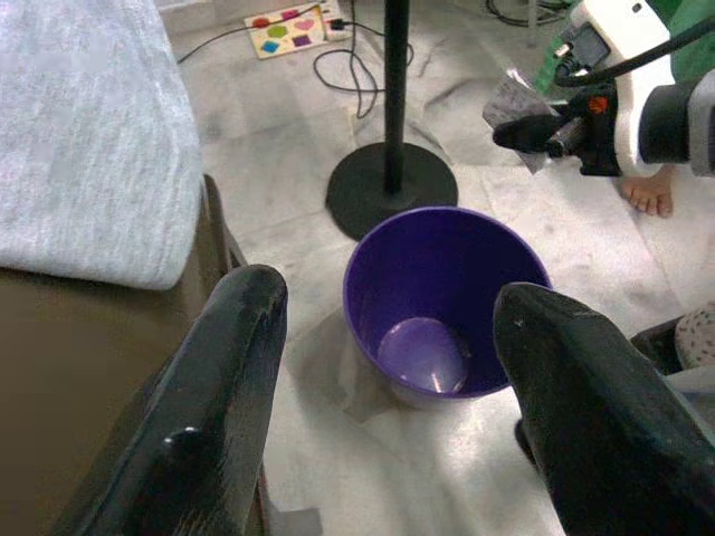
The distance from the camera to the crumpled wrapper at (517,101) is 14 inches.
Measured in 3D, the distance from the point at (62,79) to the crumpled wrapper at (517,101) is 12 inches.
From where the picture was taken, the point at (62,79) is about 8 inches away.
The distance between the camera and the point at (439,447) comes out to 31 inches.
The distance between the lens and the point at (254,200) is 41 inches.
